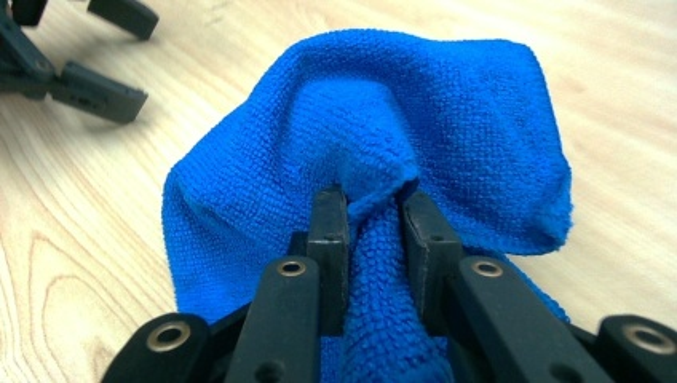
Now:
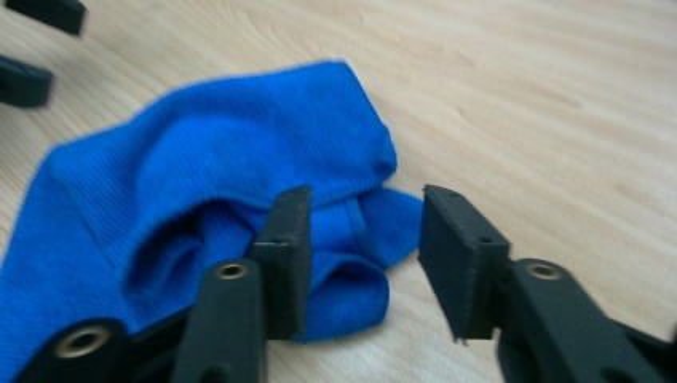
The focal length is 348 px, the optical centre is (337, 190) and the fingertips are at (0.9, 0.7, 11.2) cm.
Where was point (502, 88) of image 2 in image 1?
[621, 121]
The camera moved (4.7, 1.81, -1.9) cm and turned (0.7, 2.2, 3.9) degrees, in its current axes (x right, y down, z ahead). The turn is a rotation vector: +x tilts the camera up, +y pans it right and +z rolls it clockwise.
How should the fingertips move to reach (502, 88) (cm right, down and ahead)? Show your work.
Match in image 1: (621, 121)
Lens distortion: small
With the camera's turn undone = (621, 121) rotated by (-0.7, -2.2, -3.9) degrees = (594, 109)
Shift in x = 594 - 502 = 92 px
Pixels from centre = 594 - 337 = 257 px
Depth = (focal length · move right - pixels from centre · move ahead) / shift = (348 · 4.7 - 257 · (-1.9)) / 92 = (1635.6 - (-488.3)) / 92 = 2123.9 / 92 = 23.1 cm
Right of the camera = (x - centre x) · depth / focal length = (502 - 337) · 23.1 / 348 = 11.0 cm
Down from the camera = (y - centre y) · depth / focal length = (88 - 190) · 23.1 / 348 = -6.8 cm
From the fingertips = (right, down, depth) - fingertips = (11.0, -6.8, 23.1) - (0.9, 0.7, 11.2) = (10.1, -7.5, 11.9) cm
Between the fingers? no
